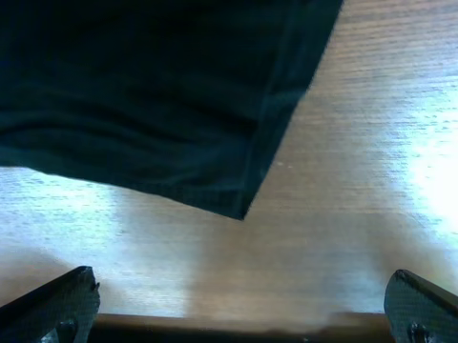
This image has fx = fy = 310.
Relative to the end effector, the garment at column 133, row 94 falls on the left.
Along where the gripper points, the separation between its tips and the garment is 10 centimeters.
Going by the hand-eye camera, the hand must shift toward the garment up.
